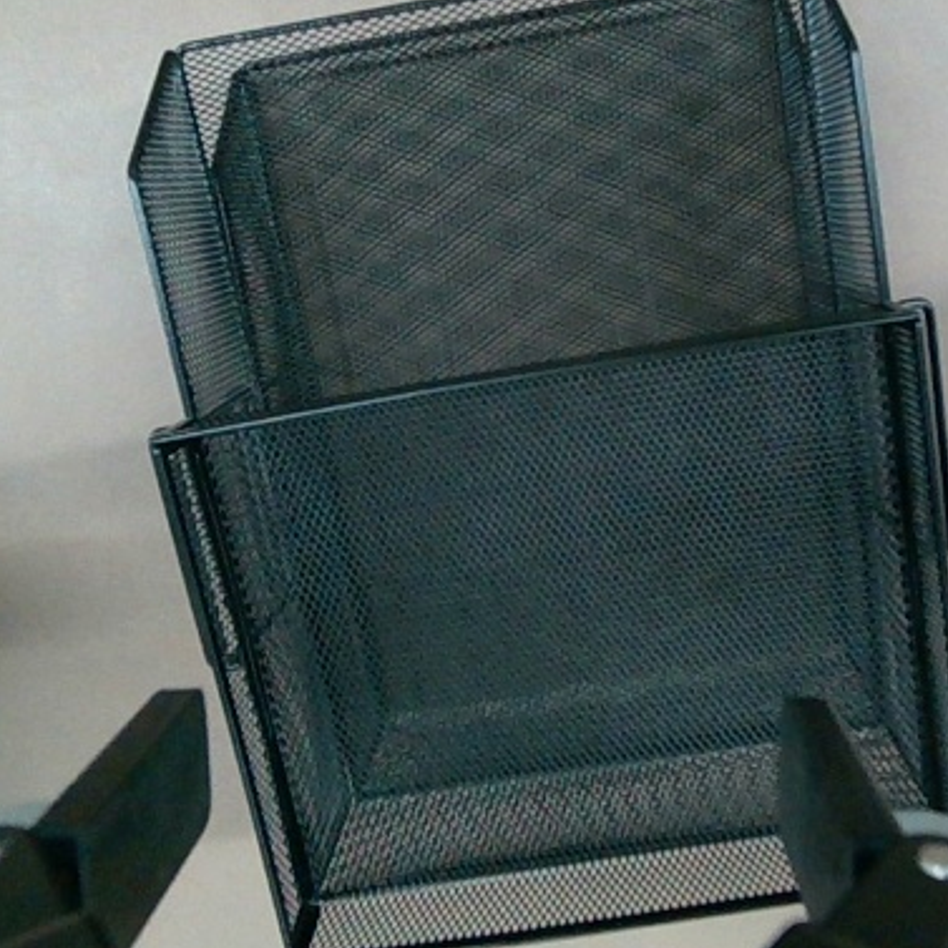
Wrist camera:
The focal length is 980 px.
- Please estimate how far the basket at 514,612 lies ahead of the gripper tips along its pointing axis. Measure in millimeters.
= 298
